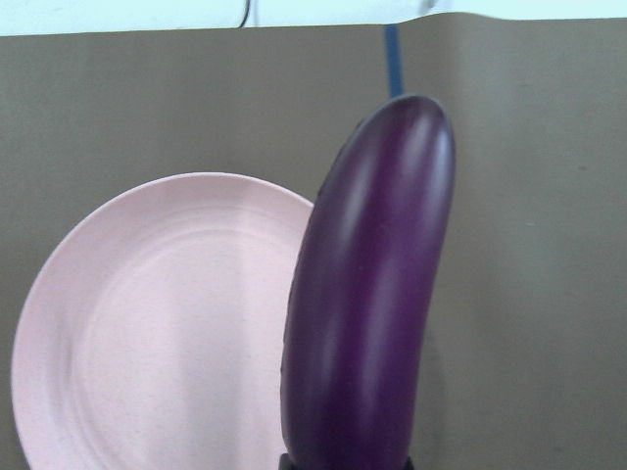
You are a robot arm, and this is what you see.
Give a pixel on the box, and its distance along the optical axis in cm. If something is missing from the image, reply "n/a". n/a
